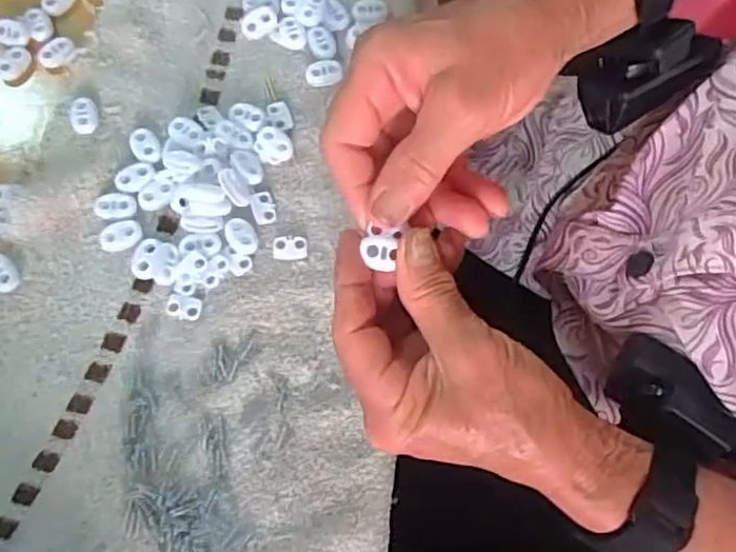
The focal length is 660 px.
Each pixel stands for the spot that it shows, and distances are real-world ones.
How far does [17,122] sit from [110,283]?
0.388 feet

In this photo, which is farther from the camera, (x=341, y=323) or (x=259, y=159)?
(x=259, y=159)

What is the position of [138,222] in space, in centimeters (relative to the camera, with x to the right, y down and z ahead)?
(-12.5, -2.9, 36.0)

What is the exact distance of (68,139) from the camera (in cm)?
37.5

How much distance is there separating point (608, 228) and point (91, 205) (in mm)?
277

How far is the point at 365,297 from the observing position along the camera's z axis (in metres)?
0.287

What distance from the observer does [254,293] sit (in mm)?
352

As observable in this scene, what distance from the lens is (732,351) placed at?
0.946ft

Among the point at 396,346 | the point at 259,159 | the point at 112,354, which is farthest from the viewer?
the point at 259,159

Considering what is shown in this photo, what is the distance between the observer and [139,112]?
384 mm

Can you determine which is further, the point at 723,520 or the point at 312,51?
the point at 312,51

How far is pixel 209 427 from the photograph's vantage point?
0.330 meters

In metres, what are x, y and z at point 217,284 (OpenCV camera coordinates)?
(-0.080, 0.005, 0.352)

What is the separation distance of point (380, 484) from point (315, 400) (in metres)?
0.052

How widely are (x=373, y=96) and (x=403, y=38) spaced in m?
0.026

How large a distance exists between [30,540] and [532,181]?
358mm

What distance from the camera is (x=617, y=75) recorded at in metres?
0.329

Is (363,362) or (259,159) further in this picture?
(259,159)

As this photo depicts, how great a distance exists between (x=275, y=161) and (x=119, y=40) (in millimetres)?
128

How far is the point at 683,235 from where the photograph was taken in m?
0.300

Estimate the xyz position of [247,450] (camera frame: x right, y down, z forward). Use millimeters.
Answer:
(-60, 86, 327)

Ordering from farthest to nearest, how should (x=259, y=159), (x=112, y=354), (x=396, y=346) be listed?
1. (x=259, y=159)
2. (x=112, y=354)
3. (x=396, y=346)

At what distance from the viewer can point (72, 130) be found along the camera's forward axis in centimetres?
37.6
